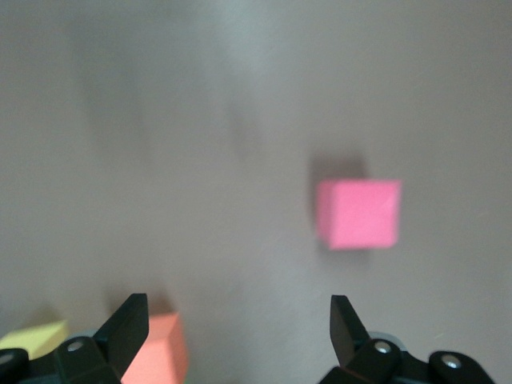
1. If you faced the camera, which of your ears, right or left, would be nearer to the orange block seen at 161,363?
Right
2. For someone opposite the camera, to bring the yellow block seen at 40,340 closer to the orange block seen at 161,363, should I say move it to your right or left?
Left
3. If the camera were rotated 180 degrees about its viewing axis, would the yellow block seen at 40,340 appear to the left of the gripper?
No
